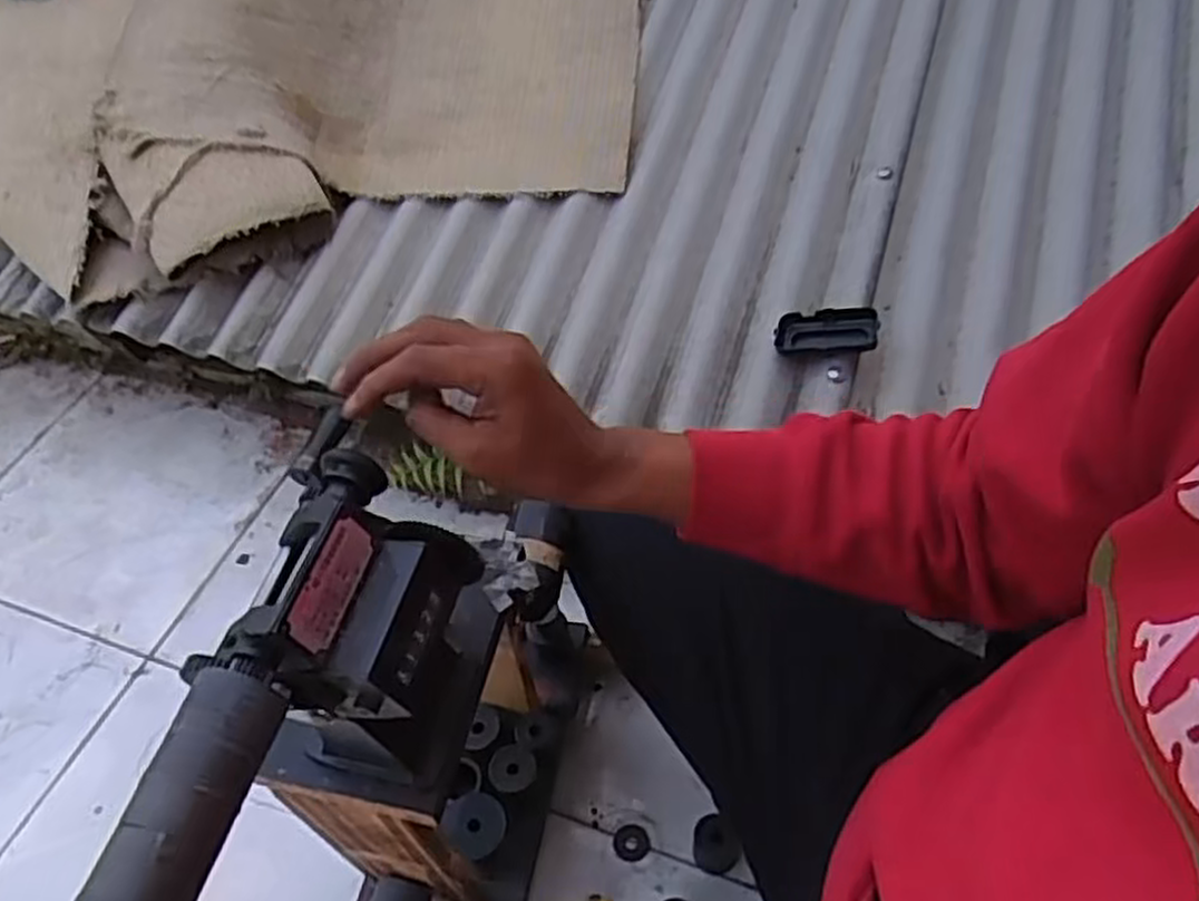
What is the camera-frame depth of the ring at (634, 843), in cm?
85.9
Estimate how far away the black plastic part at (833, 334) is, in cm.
95.2
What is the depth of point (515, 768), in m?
0.797
